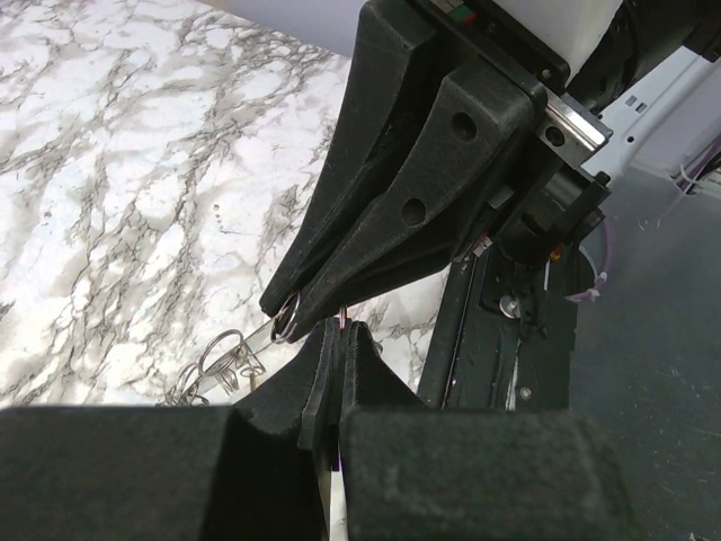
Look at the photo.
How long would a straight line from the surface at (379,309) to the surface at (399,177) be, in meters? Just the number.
0.339
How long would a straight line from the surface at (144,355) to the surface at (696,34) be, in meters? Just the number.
0.434
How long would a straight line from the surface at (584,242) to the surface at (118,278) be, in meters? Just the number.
0.556
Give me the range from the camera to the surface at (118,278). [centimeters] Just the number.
42.8
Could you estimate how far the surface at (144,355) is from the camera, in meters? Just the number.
0.394
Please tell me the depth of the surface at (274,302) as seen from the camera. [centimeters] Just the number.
17.6
